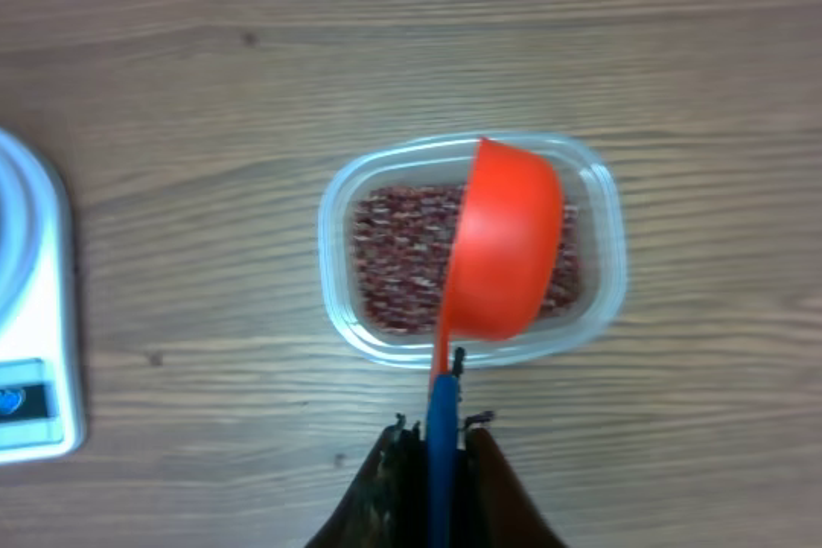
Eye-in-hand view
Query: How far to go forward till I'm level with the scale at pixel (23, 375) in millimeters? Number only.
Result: 177
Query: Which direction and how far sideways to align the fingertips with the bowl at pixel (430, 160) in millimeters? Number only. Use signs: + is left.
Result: 13
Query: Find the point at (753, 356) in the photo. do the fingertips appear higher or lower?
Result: lower
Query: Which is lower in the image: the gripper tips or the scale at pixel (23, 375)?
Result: the gripper tips
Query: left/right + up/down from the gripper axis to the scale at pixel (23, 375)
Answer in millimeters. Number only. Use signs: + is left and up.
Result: (268, -115)
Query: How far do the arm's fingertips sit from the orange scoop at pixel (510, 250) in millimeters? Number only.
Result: 55
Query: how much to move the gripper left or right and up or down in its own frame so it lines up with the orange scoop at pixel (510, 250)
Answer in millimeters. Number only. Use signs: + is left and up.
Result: (-15, 23)
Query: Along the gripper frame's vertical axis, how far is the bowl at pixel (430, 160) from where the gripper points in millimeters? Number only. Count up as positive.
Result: 14
